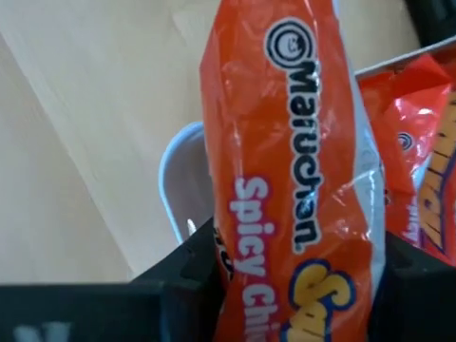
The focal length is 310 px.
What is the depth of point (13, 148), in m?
0.180
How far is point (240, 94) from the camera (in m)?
0.061
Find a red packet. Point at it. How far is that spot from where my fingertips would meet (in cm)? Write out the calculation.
Where the fingertips would meet: at (271, 224), depth ≈ 10.9 cm
Red packet: at (290, 142), depth ≈ 6.1 cm
Forward = object depth - fingertip depth = 6.1 - 10.9 = -4.8 cm
Right of the fingertips ≈ -0.1 cm
Down from the fingertips ≈ -2.4 cm
Total distance = sqrt(forward^2 + right^2 + down^2) = sqrt((-4.8)^2 + (-0.1)^2 + (-2.4)^2) = 5.4 cm
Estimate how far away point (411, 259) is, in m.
0.067
